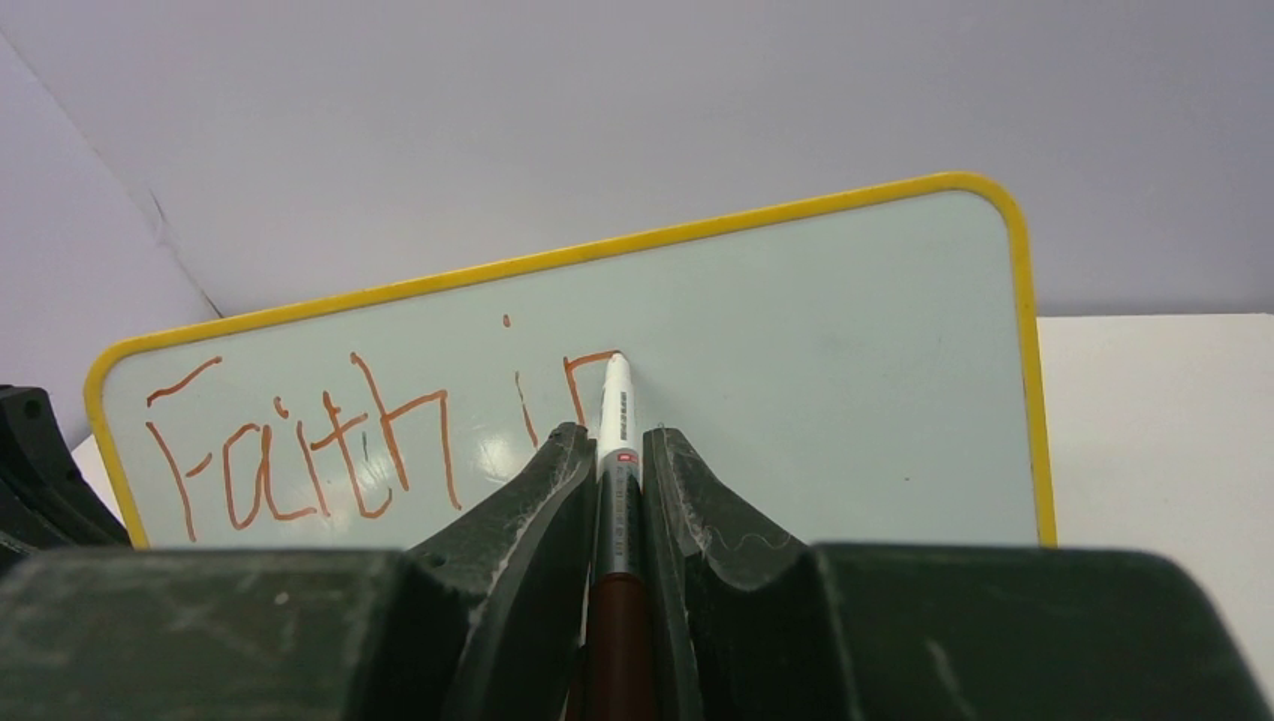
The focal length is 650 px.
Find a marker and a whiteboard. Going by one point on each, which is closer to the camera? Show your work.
Marker: at (621, 667), depth ≈ 8.6 cm
Whiteboard: at (821, 322), depth ≈ 22.4 cm
Comparison: 8.6 < 22.4
Closer to the camera: marker
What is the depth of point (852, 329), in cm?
22.3
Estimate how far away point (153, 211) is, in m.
0.771
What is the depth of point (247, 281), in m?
0.810
